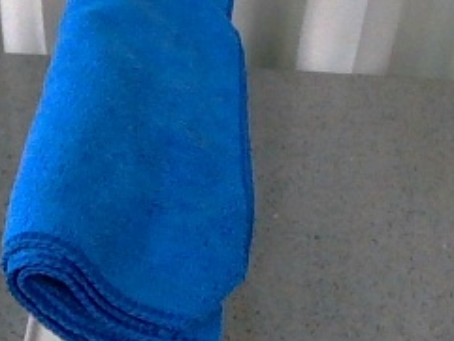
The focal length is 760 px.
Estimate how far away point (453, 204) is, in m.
0.549
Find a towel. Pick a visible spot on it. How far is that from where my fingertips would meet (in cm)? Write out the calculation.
Where the fingertips would meet: at (221, 265), depth ≈ 10.2 cm
Towel: at (129, 219), depth ≈ 31.7 cm
Ahead = object depth - fingertip depth = 31.7 - 10.2 = 21.5 cm
Right of the fingertips ≈ -2.0 cm
Down from the fingertips ≈ 2.6 cm
Distance = √(ahead² + right² + down²) = √(21.5² + (-2.0)² + 2.6²) = 21.7 cm
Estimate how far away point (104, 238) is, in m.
0.301
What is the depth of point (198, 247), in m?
0.326
